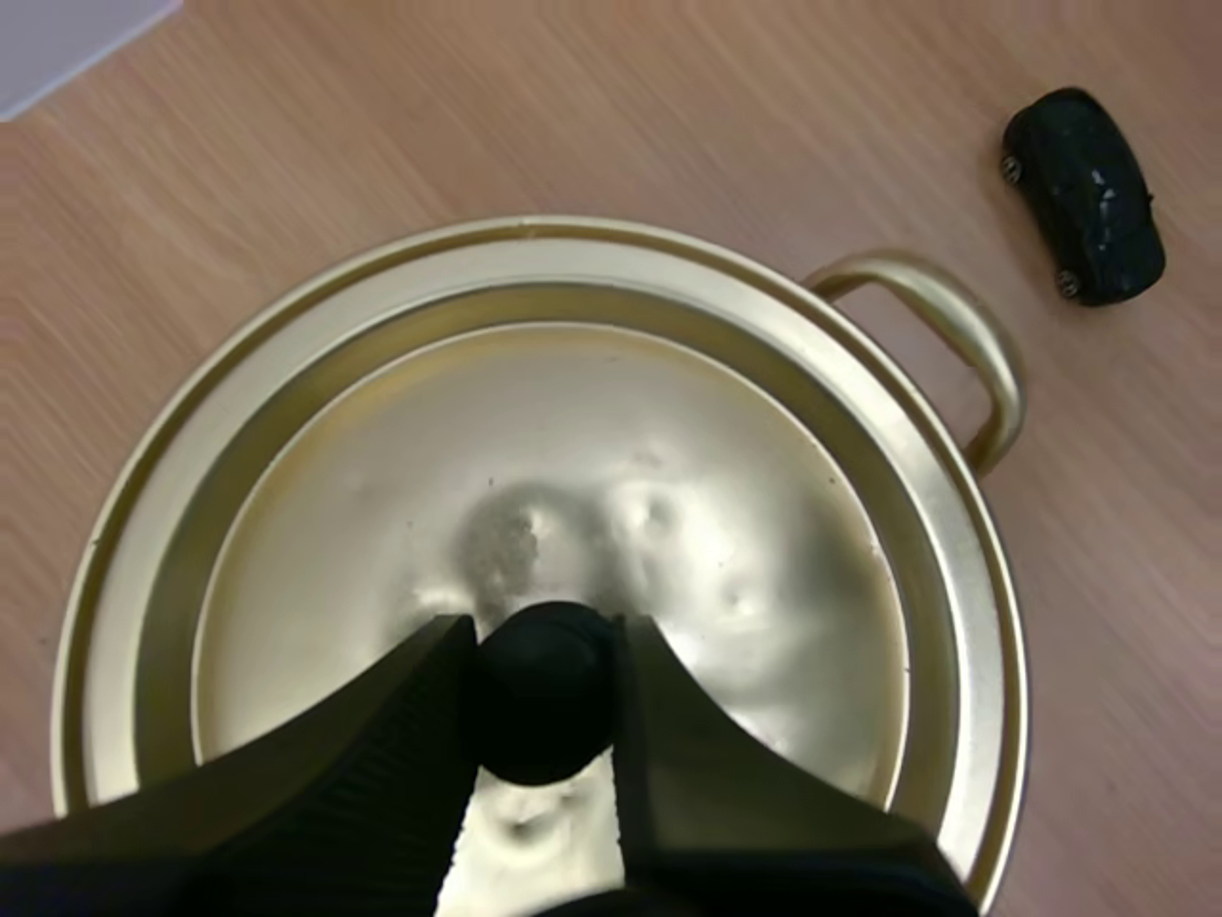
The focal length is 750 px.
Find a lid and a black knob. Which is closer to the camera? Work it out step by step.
Lid: at (575, 461), depth ≈ 14.9 cm
Black knob: at (545, 698), depth ≈ 11.4 cm
Comparison: 11.4 < 14.9
Closer: black knob
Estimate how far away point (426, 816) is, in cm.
9.9
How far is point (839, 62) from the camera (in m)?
0.248
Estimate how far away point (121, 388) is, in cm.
22.4
